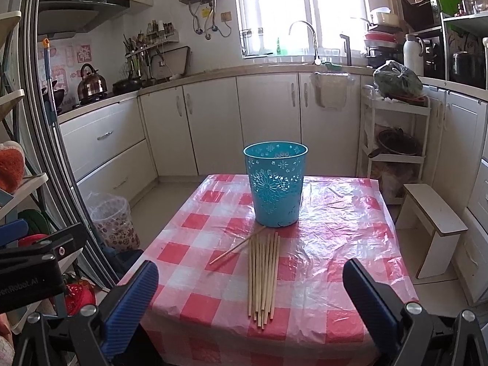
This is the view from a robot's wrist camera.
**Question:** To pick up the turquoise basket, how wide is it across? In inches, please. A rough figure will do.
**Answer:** Around 4 inches

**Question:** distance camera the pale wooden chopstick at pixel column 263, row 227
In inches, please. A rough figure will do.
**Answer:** Around 19 inches

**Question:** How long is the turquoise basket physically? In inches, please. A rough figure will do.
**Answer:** Around 8 inches

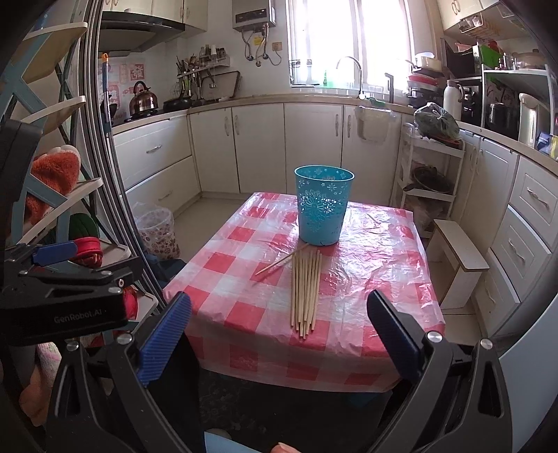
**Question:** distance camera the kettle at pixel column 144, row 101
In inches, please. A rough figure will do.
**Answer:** Around 44 inches

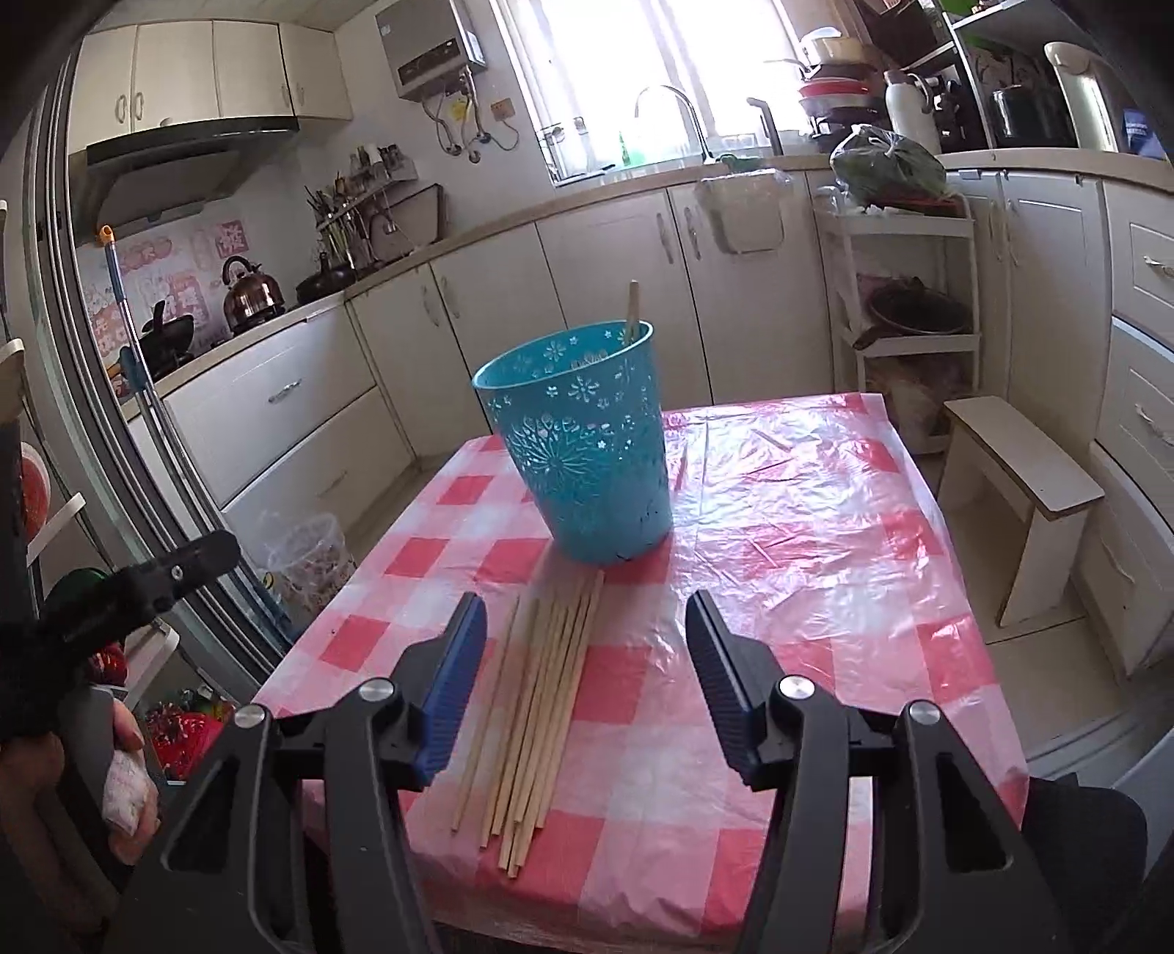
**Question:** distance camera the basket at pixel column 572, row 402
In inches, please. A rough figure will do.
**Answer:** Around 10 inches

